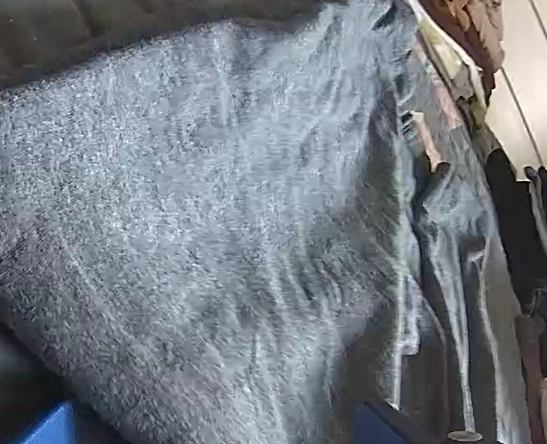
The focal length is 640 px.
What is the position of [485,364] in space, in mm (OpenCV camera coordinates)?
(155, 101, 437)

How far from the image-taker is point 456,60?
132.2cm

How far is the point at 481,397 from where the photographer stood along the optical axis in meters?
0.426

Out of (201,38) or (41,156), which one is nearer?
(41,156)

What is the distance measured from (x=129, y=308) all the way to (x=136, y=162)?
1.79 inches

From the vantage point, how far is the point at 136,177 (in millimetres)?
180

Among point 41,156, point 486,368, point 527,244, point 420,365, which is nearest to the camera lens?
point 41,156

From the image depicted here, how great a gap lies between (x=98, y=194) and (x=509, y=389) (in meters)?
0.652

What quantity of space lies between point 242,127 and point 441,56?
115.4cm

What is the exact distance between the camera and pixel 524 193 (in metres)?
1.340

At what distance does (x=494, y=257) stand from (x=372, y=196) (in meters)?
0.721

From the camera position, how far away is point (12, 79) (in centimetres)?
15.6

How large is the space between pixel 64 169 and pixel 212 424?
7.7 centimetres

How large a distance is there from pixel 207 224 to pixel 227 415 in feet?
0.213

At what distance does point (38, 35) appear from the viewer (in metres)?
0.191

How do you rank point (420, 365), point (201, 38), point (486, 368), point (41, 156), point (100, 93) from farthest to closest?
point (486, 368)
point (420, 365)
point (201, 38)
point (100, 93)
point (41, 156)

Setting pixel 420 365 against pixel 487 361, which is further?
pixel 487 361

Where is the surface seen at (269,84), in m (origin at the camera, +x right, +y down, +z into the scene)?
(-0.001, -0.060, 0.274)

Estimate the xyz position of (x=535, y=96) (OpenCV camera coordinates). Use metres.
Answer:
(0.762, -0.366, 1.716)

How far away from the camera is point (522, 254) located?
118.5cm

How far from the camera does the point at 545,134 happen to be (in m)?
1.772

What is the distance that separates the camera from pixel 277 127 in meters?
0.274

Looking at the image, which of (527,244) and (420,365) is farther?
(527,244)
